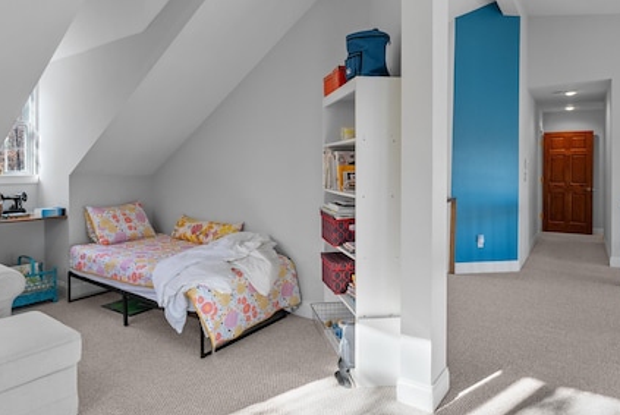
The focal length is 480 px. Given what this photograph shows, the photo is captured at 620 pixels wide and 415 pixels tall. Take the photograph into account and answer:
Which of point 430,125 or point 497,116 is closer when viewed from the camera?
point 430,125

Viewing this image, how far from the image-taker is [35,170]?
444 cm

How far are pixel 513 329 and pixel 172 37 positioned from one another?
3.21m

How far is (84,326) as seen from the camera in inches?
141

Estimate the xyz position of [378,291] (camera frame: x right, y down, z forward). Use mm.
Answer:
(373, 457, 2750)

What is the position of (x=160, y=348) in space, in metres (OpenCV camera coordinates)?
(-1.00, 0.93, 3.20)

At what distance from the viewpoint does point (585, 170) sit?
866 centimetres

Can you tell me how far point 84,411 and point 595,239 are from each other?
794 cm

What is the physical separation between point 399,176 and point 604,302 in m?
2.83

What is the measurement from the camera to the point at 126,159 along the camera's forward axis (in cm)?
436

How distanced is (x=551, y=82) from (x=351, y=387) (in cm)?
478

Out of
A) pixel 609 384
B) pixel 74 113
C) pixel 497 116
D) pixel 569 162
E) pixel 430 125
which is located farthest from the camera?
pixel 569 162

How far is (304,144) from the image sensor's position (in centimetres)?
375

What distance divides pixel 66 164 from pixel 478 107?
426 cm

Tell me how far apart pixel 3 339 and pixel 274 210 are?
2.22 m

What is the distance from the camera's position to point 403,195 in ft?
8.16

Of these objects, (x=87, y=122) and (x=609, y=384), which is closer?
(x=609, y=384)

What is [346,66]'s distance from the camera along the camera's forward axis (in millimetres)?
2819

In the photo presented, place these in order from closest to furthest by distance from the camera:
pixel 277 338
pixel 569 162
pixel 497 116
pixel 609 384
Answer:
pixel 609 384 → pixel 277 338 → pixel 497 116 → pixel 569 162

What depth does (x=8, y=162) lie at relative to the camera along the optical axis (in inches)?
168

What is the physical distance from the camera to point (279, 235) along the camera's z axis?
13.0ft

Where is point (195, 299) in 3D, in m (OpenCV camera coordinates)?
(-0.73, 0.58, 3.05)

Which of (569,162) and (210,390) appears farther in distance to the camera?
(569,162)
